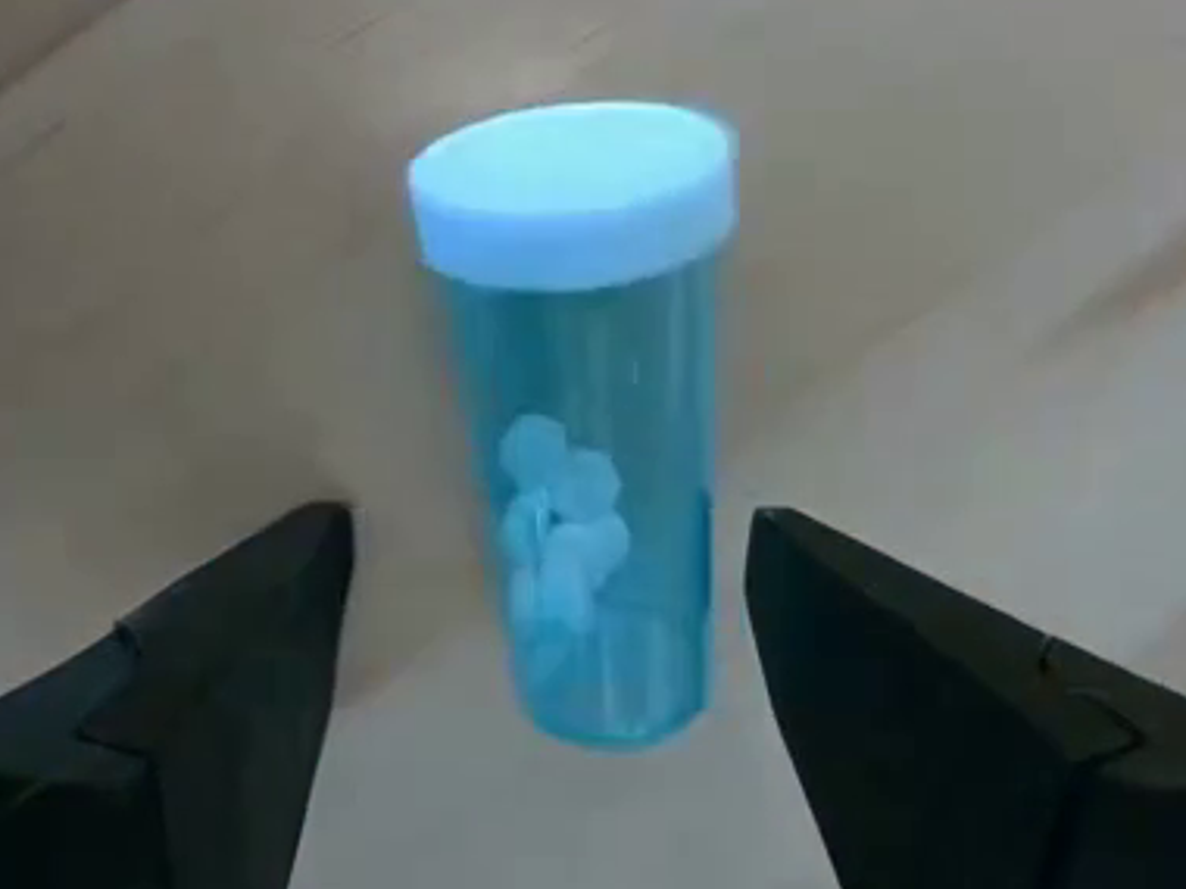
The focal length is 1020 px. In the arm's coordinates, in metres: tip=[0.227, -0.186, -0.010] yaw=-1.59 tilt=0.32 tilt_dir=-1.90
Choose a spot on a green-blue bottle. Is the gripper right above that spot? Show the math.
Green-blue bottle: pixel (578, 463)
Spot straight below the gripper: (544, 525)
Offset right in the picture ~ 0.004 m
Offset up in the picture ~ 0.008 m
Picture right, in the arm's axes = (cos(yaw), sin(yaw)) = (cos(-1.59), sin(-1.59)) = (-0.019, -1.000)
Picture up, in the arm's axes = (-sin(yaw), cos(yaw)) = (1.000, -0.019)
Move = offset right * picture right + offset up * picture up = 0.004 * (-0.019, -1.000) + 0.008 * (1.000, -0.019) = (0.008, -0.004) m
Goal = tip + move = (0.227, -0.186) + (0.008, -0.004) = (0.235, -0.190) m
Length of the move = sqrt(0.008**2 + (-0.004)**2) = 0.009 m
Lined up (within 0.02 m)? 0.009 < 0.02, so yes
